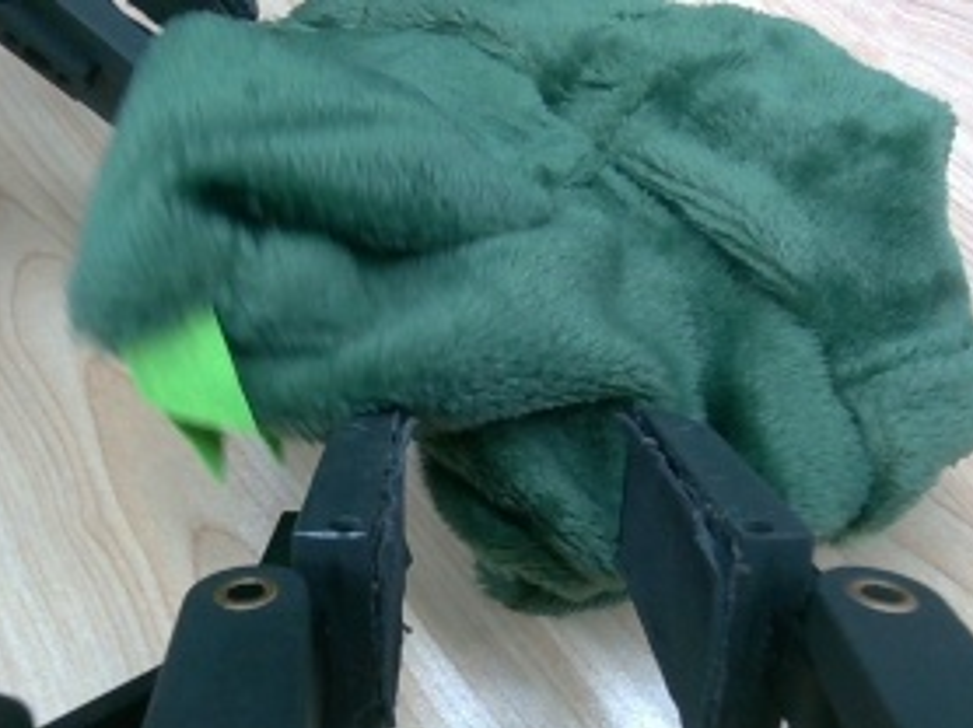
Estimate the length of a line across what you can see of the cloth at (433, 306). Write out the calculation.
True span ≈ 15.5 cm
Endpoints: (71, 306), (971, 306)
Apparent span = 971 − 71 = 900 px
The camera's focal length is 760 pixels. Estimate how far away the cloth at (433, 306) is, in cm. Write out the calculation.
Depth = focal length × true span / apparent span = 760 × 15.5 / 900 = 13.1 cm
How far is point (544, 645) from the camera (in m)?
0.148
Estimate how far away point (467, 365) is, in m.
0.115
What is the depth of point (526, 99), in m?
0.144
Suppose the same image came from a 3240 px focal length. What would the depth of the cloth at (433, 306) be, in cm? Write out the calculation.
Depth = focal length × true span / apparent span = 3240 × 15.5 / 900 = 55.8 cm
